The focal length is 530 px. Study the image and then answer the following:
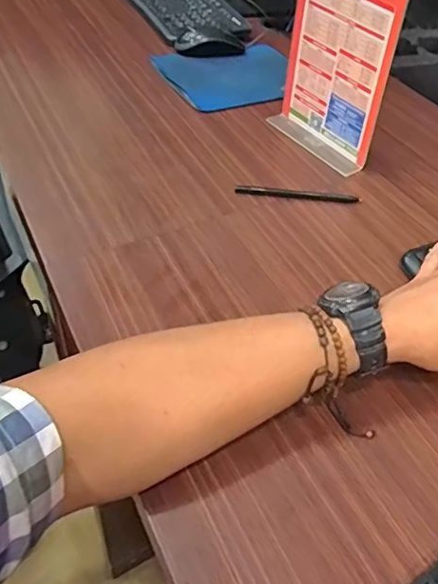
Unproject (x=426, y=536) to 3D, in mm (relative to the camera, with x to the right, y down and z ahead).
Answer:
(131, 151, 339)

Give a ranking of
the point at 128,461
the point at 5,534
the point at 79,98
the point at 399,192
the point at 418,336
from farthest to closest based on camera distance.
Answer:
1. the point at 79,98
2. the point at 399,192
3. the point at 418,336
4. the point at 128,461
5. the point at 5,534

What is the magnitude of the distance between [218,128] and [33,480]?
1.574 ft

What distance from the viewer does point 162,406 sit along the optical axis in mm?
328

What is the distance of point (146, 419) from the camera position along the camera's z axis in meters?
0.325

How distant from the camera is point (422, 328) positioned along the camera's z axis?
36.5cm

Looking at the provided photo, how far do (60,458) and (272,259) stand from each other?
24.9 centimetres

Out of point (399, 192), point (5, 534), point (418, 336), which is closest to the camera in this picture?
point (5, 534)

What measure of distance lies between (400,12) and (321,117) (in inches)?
6.95

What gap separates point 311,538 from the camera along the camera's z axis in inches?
13.43

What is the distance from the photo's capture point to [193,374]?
336mm

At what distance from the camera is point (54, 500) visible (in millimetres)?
327

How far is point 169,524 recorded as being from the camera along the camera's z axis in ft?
1.135

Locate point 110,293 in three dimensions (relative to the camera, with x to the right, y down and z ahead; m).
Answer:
(-0.090, -0.001, 0.477)

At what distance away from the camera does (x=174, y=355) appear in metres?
0.342

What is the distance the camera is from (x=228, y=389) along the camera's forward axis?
0.341 meters

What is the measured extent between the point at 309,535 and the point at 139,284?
24.1 centimetres

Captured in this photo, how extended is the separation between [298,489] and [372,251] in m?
0.251

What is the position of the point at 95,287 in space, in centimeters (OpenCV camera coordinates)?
(-10.4, -0.7, 48.6)

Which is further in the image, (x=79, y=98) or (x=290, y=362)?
(x=79, y=98)

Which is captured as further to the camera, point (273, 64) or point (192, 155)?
point (273, 64)

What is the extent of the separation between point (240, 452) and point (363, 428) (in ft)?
0.291

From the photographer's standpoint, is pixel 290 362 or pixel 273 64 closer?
pixel 290 362
